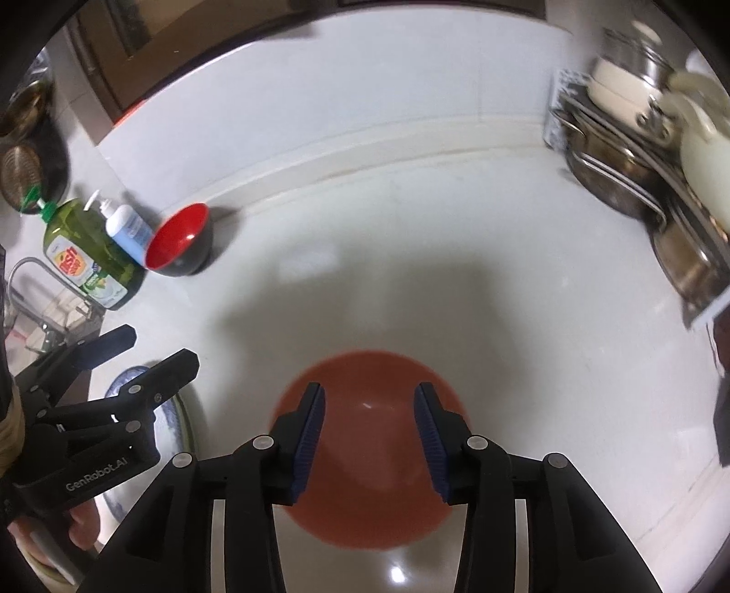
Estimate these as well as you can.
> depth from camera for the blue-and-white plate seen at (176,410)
Maybe 22.5 cm.
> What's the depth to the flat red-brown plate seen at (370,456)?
The depth is 18.0 cm.
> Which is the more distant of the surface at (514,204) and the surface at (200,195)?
That's the surface at (200,195).
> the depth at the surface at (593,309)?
The camera is 22.8 cm from the surface at (593,309).
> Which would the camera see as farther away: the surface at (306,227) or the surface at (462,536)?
Farther: the surface at (306,227)
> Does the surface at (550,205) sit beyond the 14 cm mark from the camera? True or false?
True.
